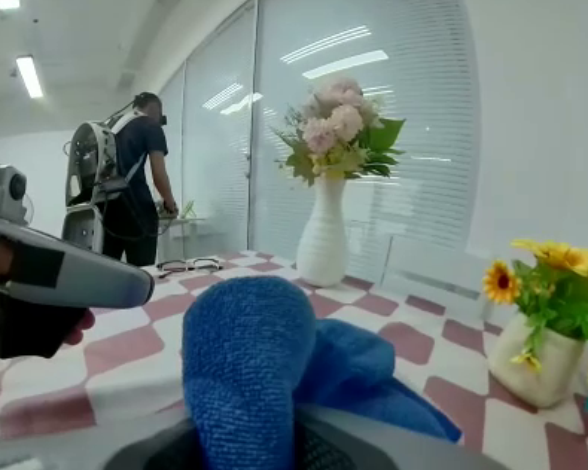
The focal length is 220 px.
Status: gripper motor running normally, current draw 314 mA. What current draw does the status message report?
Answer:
The reported current draw is 314 mA.
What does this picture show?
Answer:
It shows a blue cloth in front of a checkered table decorated with flowers, with a person wearing a backpack device in the background.
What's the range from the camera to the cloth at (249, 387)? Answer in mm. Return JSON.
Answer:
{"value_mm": 61}
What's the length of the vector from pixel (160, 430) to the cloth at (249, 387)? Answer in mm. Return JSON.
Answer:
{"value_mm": 34}
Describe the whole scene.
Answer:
A table with a checkered covering holds a tall white vase of pink flowers, a pair of glasses and a pale pot of yellow flowers, with a blue cloth in the foreground. A gripper-like device held by a hand reaches in from the left. Behind the table, a person wearing a large backpack device stands near glass panels with blinds in a bright white room.
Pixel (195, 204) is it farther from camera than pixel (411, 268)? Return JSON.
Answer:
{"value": true}
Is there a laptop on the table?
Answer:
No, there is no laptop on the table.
